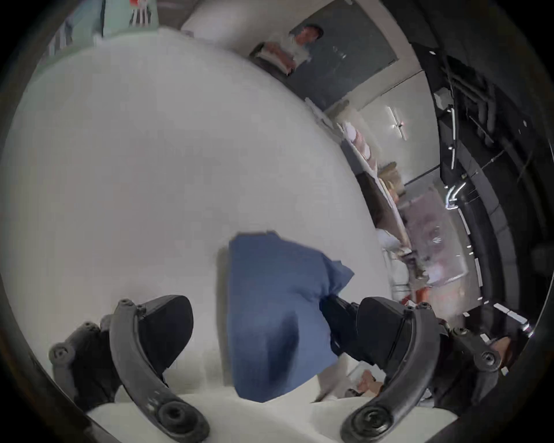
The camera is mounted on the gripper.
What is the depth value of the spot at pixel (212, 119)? 24cm
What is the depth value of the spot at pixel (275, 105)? 50cm
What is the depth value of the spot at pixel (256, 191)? 23cm
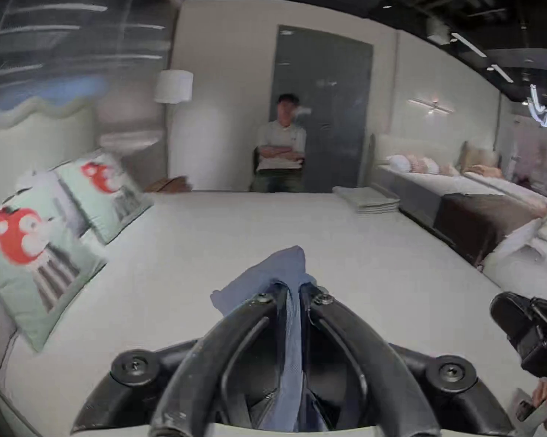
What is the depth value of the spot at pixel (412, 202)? 198cm
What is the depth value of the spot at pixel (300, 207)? 112cm
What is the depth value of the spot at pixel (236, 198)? 120cm
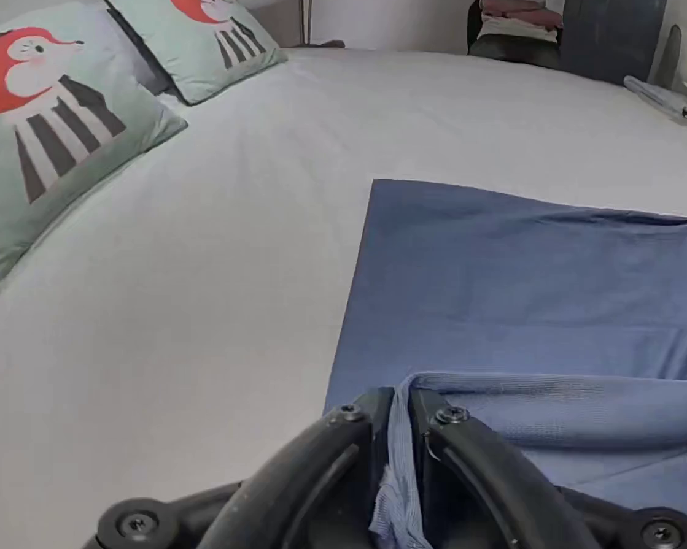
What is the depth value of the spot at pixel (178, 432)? 19cm
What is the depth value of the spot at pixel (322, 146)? 43cm
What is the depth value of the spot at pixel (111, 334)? 24cm
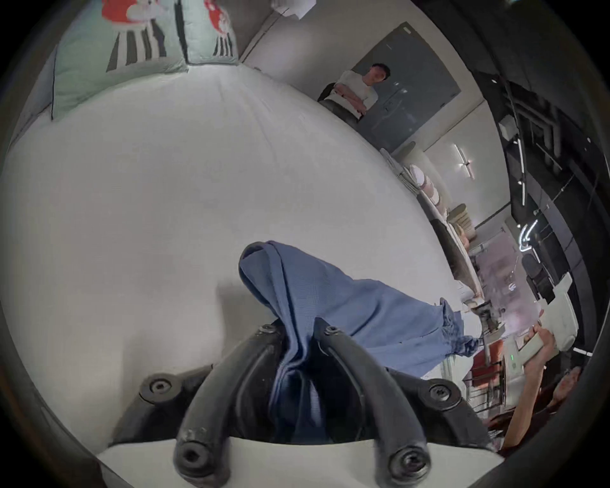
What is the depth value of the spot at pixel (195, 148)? 18cm
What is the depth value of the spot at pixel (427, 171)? 258cm
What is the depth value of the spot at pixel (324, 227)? 25cm
